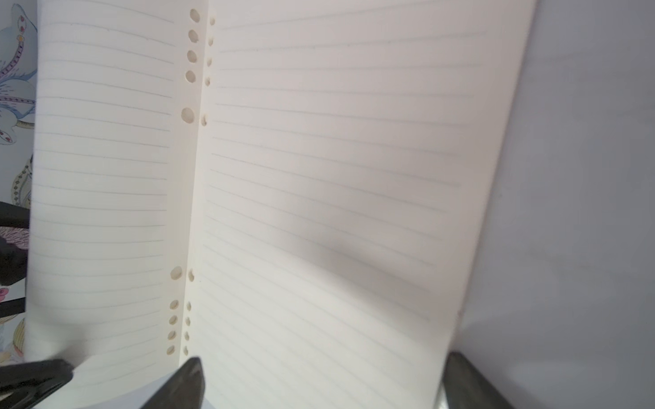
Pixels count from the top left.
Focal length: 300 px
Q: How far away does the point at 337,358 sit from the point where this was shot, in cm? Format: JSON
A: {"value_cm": 11.6}
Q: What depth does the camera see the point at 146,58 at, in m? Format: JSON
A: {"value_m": 0.144}
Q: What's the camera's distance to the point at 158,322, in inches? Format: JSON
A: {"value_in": 6.6}
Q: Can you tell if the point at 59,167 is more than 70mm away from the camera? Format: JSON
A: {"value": true}
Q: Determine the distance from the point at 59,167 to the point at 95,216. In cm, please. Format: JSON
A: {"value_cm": 2.5}
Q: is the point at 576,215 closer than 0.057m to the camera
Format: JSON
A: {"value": false}
